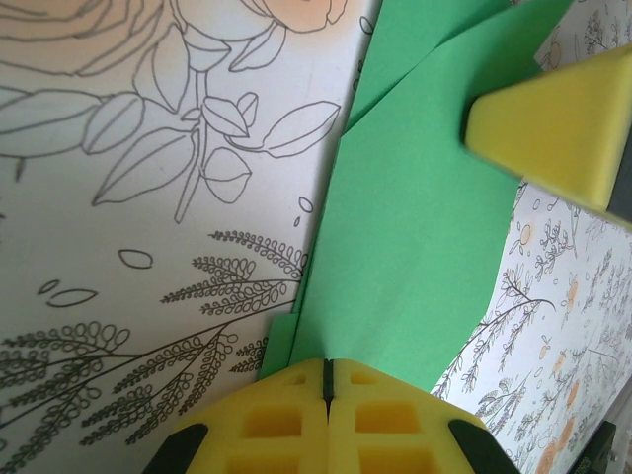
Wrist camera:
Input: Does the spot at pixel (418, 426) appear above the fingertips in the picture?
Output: No.
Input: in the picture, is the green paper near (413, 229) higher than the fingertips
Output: Yes.
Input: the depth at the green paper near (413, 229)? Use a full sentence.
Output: The green paper near (413, 229) appears at a camera distance of 4.1 inches.
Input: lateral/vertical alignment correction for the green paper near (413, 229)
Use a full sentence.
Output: The gripper is lined up with the green paper near (413, 229) once it moves 0.9 inches to the right and 1.1 inches up.
